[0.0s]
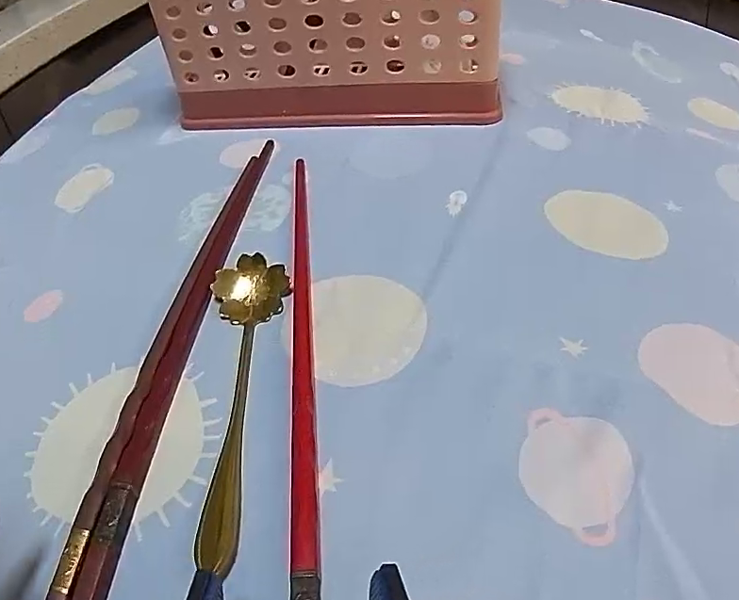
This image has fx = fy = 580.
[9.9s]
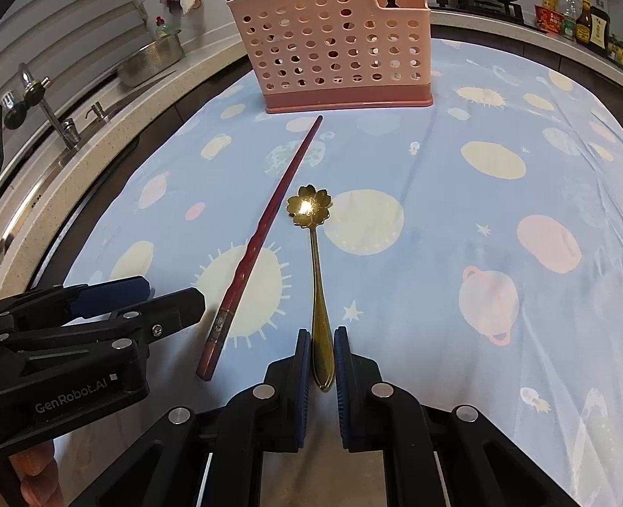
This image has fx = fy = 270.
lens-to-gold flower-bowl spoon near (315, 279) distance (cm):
14.5
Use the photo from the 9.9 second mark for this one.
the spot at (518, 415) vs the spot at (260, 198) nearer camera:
spot at (518, 415)
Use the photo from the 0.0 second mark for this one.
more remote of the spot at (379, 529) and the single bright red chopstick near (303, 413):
single bright red chopstick near (303, 413)
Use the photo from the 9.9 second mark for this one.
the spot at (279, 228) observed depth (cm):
17.3
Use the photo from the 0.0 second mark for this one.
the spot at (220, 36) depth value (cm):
28.6
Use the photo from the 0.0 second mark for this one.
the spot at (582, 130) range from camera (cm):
29.9
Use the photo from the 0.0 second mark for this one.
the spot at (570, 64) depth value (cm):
37.7
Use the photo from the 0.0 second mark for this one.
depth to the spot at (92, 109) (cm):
37.6
